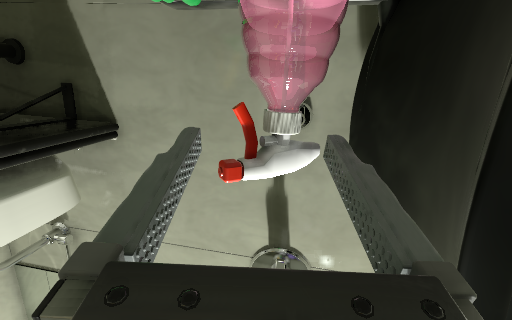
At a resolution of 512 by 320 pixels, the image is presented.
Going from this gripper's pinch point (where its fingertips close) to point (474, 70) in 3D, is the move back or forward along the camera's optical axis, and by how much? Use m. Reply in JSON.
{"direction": "forward", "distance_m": 0.019}

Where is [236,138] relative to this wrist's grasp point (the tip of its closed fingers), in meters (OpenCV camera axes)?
(-0.051, -0.039, 0.433)

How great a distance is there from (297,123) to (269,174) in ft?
0.16

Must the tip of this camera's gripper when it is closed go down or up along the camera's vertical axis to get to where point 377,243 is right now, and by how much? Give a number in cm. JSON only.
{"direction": "down", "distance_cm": 4.2}

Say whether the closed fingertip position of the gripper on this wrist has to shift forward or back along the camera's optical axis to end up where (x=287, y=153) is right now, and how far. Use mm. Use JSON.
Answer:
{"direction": "forward", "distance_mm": 55}

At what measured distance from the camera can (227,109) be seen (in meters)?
0.59

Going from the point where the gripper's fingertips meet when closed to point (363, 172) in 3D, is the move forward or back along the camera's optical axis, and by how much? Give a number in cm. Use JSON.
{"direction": "back", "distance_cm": 4.5}

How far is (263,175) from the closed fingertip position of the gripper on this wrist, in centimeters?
5.4

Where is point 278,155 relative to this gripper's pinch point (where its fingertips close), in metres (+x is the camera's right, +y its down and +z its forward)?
(0.014, 0.008, 0.050)

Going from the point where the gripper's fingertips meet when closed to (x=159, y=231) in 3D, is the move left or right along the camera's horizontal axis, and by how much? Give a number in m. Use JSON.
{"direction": "left", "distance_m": 0.042}

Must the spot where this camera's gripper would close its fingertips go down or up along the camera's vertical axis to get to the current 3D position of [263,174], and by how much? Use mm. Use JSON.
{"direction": "down", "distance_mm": 24}

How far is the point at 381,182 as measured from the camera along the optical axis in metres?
0.12

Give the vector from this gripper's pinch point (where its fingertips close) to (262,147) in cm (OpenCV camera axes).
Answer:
(0.1, 0.0, 5.8)

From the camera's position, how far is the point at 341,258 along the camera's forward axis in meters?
0.64

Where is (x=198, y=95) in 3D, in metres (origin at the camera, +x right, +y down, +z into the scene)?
(-0.133, -0.149, 0.589)

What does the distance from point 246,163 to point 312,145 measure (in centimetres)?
7.0

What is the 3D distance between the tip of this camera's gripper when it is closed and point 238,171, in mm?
46

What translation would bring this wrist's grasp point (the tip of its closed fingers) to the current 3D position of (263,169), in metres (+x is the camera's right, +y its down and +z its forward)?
(0.001, 0.019, 0.046)

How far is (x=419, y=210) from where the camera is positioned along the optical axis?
0.29 meters

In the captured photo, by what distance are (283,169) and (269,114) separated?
1.97 inches
